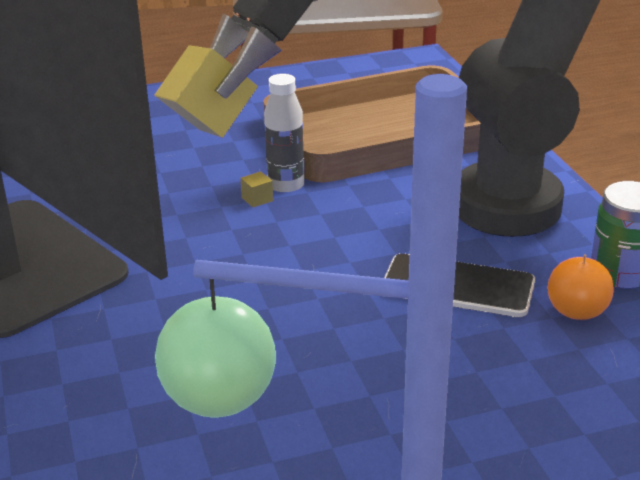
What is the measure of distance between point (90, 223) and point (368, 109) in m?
0.593

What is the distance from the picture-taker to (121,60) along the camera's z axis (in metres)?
0.799

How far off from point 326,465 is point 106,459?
7.33 inches

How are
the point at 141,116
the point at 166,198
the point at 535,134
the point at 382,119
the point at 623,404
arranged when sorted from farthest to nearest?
1. the point at 382,119
2. the point at 166,198
3. the point at 535,134
4. the point at 623,404
5. the point at 141,116

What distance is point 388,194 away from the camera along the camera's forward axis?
1261mm

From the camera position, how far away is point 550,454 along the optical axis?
2.926 ft

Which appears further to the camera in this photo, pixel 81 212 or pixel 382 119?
pixel 382 119

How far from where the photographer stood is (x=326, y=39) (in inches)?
130.26

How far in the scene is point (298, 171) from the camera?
126.3 centimetres

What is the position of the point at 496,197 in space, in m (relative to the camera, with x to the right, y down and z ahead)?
(0.197, -0.047, 1.183)

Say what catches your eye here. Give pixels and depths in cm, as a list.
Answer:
- ball (215, 357): 55.7 cm
- cube (200, 93): 100.2 cm

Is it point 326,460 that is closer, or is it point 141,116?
point 141,116

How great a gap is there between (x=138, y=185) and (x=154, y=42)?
254.7 centimetres

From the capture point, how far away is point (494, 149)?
3.790ft

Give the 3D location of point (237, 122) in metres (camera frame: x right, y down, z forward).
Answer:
(-0.111, -0.159, 1.430)

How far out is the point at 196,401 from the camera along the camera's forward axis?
1.855ft

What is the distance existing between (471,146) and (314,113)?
9.05 inches

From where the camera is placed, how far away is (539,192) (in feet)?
3.906
